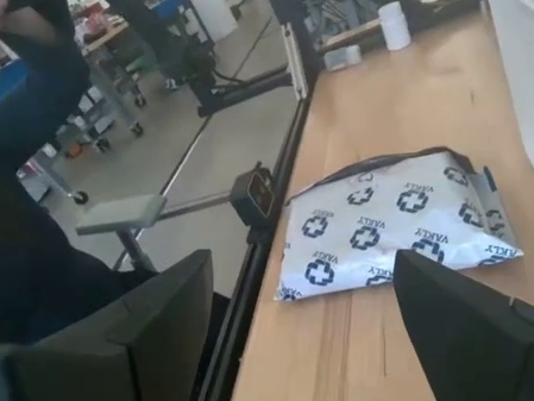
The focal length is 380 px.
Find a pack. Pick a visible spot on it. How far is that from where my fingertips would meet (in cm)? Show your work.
Where the fingertips would meet: pixel (308, 269), depth ≈ 10.9 cm
Pack: pixel (394, 224), depth ≈ 30.0 cm
Ahead = object depth - fingertip depth = 30.0 - 10.9 = 19.1 cm
Right of the fingertips ≈ 8.6 cm
Down from the fingertips ≈ -0.3 cm
Distance = √(ahead² + right² + down²) = √(19.1² + 8.6² + (-0.3)²) = 20.9 cm
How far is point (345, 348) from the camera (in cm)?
28.7
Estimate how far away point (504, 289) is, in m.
0.26
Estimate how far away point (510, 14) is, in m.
0.24
